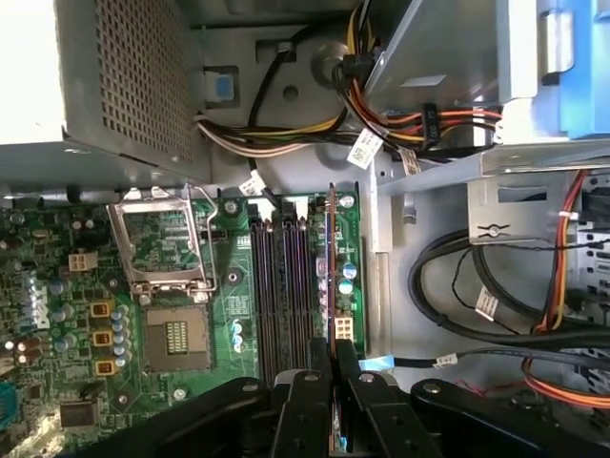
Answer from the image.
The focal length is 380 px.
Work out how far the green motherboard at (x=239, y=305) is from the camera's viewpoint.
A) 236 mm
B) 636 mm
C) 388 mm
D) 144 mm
A
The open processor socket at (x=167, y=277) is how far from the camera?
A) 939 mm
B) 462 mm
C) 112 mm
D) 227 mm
D
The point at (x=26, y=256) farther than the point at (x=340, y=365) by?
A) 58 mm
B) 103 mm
B
